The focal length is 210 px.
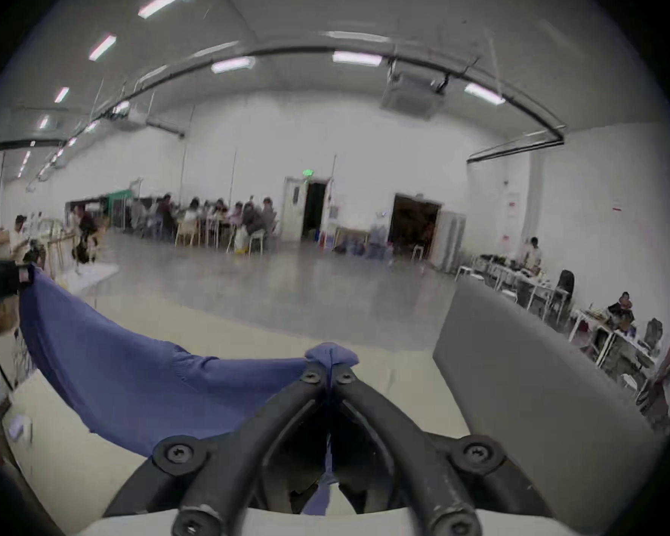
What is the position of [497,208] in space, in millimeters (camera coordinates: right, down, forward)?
(5940, -2184, 6232)

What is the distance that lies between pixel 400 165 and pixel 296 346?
6718 mm

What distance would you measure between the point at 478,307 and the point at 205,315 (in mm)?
1514

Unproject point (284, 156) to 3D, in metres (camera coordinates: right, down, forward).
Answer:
(-1.609, -3.659, 6.311)

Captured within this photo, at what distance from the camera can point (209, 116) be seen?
5886 millimetres

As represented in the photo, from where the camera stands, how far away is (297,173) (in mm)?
6455

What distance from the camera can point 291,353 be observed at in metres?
1.023

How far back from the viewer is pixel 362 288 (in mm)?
3761

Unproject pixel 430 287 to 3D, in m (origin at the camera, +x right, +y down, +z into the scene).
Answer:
(2.106, 0.422, 4.415)

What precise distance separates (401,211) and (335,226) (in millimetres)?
2323

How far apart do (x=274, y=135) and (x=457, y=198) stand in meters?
6.478

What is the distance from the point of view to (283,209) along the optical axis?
22.334ft

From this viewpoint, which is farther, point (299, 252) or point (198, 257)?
point (299, 252)

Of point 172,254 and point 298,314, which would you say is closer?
point 298,314

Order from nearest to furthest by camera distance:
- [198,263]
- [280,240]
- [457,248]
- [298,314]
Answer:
1. [298,314]
2. [198,263]
3. [457,248]
4. [280,240]

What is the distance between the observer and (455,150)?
5.865m

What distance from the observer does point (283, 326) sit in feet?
7.042

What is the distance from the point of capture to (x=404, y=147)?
6.012m

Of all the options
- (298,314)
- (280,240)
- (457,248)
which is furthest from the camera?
(280,240)

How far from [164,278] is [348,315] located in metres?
2.848

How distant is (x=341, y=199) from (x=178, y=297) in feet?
18.163

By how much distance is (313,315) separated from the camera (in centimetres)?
249.5

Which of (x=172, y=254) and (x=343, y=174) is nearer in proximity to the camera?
(x=172, y=254)
